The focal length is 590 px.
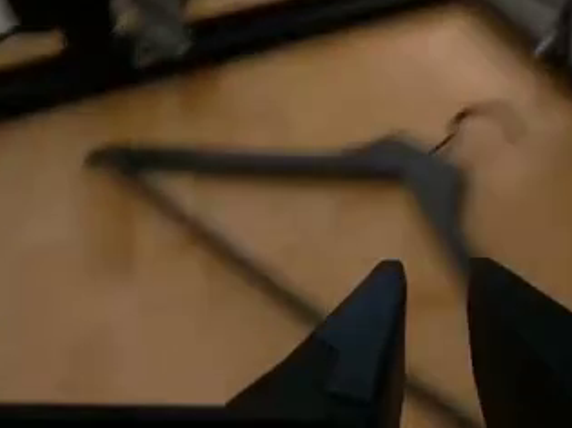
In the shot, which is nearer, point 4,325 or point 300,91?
point 4,325

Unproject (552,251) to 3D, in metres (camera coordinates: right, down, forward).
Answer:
(0.157, 0.022, 0.330)

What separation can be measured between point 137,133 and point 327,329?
463 millimetres

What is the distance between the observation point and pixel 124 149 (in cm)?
49.7

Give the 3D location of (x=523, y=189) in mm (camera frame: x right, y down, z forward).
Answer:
(156, -16, 369)

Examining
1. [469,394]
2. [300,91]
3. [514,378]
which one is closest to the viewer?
[514,378]

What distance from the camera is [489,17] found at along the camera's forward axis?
534mm

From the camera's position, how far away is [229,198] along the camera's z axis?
0.428 meters

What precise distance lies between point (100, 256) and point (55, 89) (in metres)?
0.231

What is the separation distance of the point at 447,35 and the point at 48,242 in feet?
1.235

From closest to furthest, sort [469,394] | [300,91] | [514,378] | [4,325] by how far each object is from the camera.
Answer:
[514,378], [469,394], [4,325], [300,91]

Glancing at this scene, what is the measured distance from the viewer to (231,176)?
444 millimetres

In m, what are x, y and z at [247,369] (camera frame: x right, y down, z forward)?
(-0.019, 0.082, 0.325)

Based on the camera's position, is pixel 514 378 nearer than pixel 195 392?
Yes

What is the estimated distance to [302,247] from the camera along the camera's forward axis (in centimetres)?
37.9

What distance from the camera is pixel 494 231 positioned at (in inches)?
13.78

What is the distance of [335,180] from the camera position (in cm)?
41.8

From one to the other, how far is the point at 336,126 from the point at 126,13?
0.237m

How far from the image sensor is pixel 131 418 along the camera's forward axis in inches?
1.45

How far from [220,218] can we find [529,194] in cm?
20.7

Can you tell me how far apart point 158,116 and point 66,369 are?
24.2 centimetres

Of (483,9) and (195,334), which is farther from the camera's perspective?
(483,9)

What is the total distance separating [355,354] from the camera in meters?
0.068
